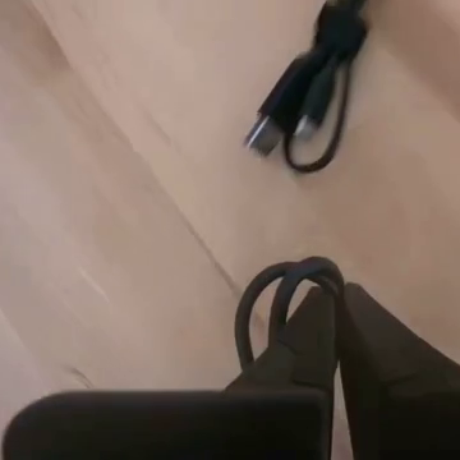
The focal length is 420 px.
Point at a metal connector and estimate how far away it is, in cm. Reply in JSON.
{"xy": [263, 138], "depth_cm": 17.0}
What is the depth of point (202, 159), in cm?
18.0
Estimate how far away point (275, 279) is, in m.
0.172
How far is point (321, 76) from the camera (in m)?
0.165
